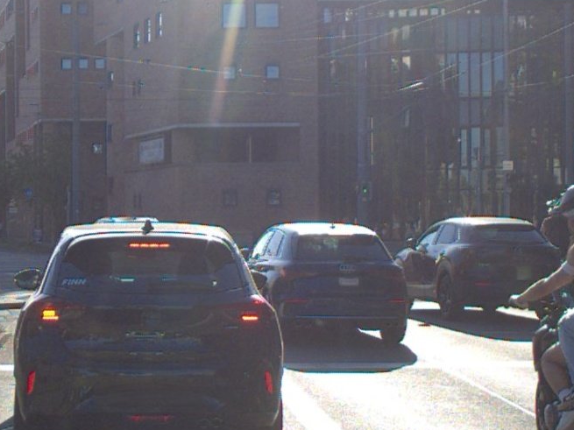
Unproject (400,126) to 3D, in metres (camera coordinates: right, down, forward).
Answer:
(6.11, -4.56, 76.86)

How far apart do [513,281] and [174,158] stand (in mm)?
59124

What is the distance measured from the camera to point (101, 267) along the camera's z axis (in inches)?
341

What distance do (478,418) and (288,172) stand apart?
6716 centimetres

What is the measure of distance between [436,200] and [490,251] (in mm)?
55403

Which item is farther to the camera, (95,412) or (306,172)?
(306,172)

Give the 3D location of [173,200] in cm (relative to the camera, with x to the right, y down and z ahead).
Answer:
(-636, -76, 7891)

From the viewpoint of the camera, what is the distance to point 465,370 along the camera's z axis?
575 inches

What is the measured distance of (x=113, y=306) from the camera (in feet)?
27.6

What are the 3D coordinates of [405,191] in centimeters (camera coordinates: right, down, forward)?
(634, -121, 7695)

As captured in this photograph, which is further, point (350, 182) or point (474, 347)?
point (350, 182)

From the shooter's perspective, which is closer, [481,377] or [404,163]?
[481,377]

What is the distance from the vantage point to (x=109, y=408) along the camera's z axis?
8310mm

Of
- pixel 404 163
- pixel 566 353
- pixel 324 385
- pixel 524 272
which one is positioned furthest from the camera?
pixel 404 163

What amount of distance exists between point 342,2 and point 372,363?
65.5 meters

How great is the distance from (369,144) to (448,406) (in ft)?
194

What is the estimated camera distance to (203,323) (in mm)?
8537

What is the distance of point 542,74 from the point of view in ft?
249

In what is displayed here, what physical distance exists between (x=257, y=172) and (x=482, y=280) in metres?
57.3

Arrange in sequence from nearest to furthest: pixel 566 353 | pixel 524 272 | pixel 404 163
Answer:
pixel 566 353
pixel 524 272
pixel 404 163

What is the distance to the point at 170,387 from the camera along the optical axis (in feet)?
27.8

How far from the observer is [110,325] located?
8.37 metres

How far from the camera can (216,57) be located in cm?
7785
